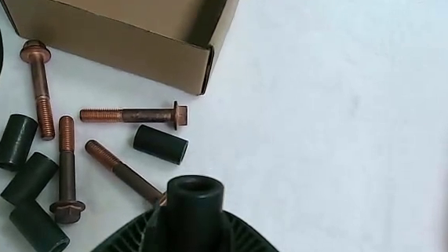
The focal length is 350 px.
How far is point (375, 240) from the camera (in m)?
0.246
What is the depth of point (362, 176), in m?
0.265
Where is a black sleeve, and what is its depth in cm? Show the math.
Pixel: (193, 239)
Opposite edges: (165, 232), (223, 234)
Span in pixels = sqrt((223 - 165)^2 + (234 - 232)^2) = 58 px
Actual span ≈ 2.2 cm
Depth = focal length * actual span / span in pixels = 350 * 2.2 / 58 = 13.3 cm
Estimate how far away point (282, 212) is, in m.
0.246
